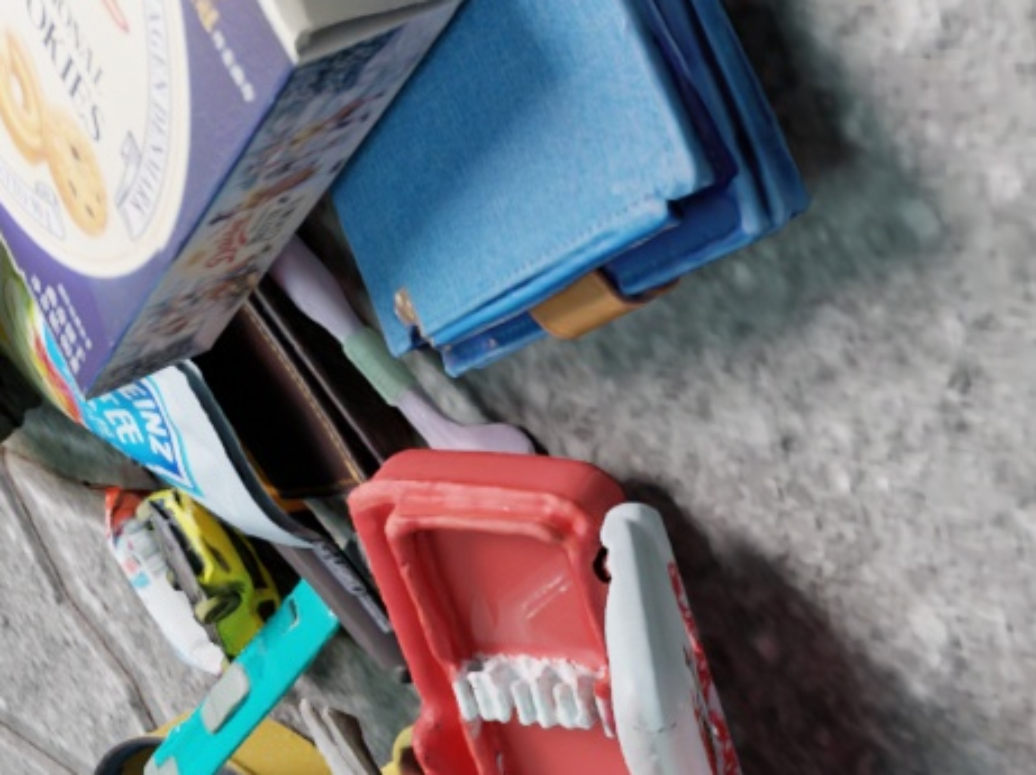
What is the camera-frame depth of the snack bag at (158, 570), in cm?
79.7
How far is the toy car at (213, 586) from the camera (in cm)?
72.4
